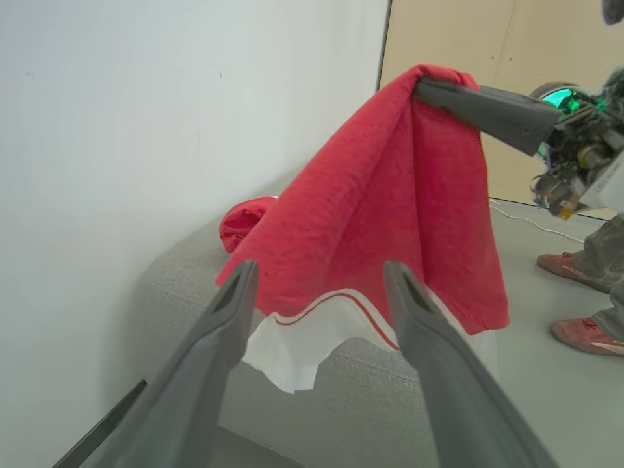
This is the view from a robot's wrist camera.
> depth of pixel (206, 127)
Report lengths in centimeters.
about 61.6 cm
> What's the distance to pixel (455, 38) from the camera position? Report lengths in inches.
about 56.7 in
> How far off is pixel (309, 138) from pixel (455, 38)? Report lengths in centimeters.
about 99.6 cm
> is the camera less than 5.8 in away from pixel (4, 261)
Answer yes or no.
no
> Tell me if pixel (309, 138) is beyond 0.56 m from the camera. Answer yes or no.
yes
